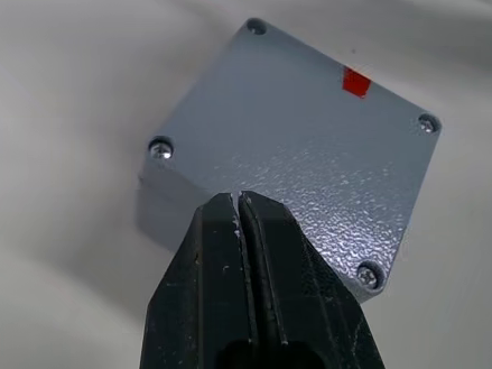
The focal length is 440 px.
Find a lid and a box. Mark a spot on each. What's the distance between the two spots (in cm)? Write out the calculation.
Lid: at (305, 144), depth ≈ 12.4 cm
Box: at (165, 205), depth ≈ 12.7 cm
Difference in the image plane ≈ 4.3 cm
Depth difference = 12.7 - 12.4 = 0.3 cm
Total distance = √(difference in the image plane² + depth difference²) = √(4.3² + 0.3²) = 4.3 cm
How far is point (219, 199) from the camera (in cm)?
11.2
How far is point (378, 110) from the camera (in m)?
0.14
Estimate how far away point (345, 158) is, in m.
0.12
